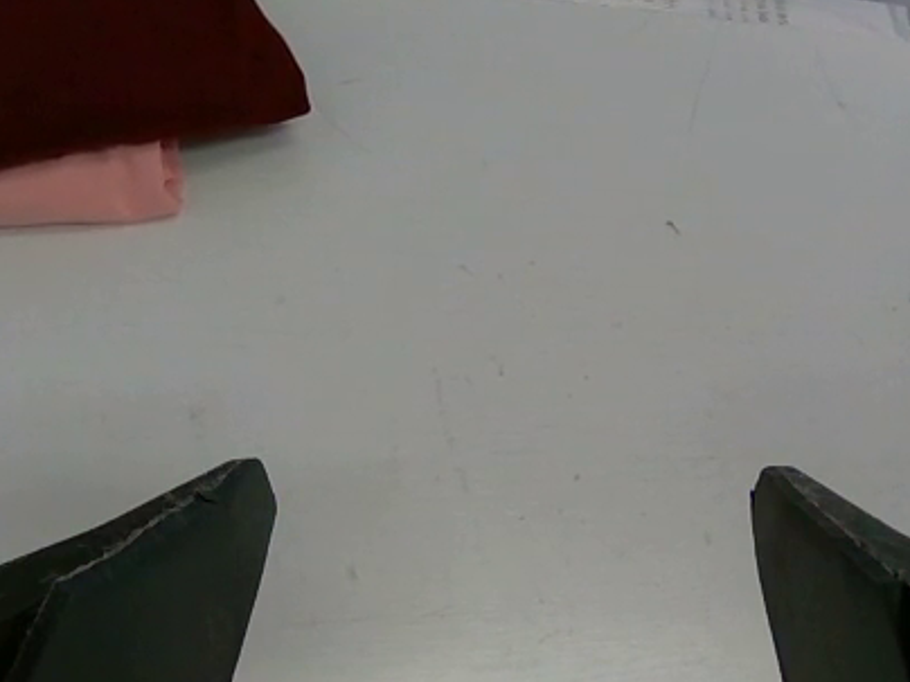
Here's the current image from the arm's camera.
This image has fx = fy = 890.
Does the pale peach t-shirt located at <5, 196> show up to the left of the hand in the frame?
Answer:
yes
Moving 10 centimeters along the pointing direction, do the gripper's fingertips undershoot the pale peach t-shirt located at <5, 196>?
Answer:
yes
